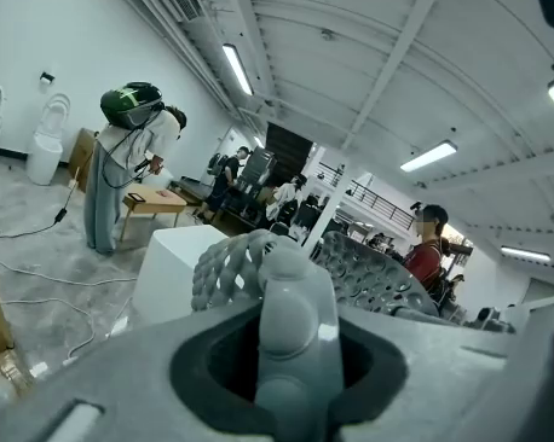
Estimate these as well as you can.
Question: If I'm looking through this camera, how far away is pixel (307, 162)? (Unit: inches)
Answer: 175.8 in

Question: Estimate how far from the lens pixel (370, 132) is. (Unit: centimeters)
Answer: 274.4 cm

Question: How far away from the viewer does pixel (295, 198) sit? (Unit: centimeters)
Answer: 265.4 cm

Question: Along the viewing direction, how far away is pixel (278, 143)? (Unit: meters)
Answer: 4.637 m

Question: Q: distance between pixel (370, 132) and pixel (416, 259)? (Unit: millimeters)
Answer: 2590 mm

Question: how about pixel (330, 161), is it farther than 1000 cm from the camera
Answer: no

